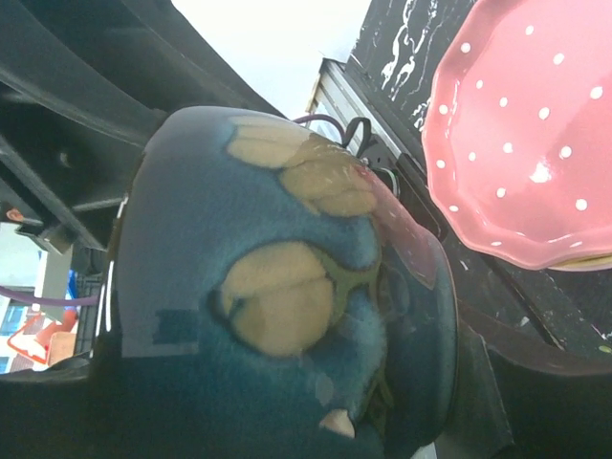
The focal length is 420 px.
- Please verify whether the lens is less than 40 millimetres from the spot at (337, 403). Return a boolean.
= false
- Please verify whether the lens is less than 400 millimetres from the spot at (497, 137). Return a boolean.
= true
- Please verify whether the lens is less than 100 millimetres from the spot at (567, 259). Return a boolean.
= false
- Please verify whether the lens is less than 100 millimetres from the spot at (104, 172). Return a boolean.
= false
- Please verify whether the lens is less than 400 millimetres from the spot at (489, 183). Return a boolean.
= true
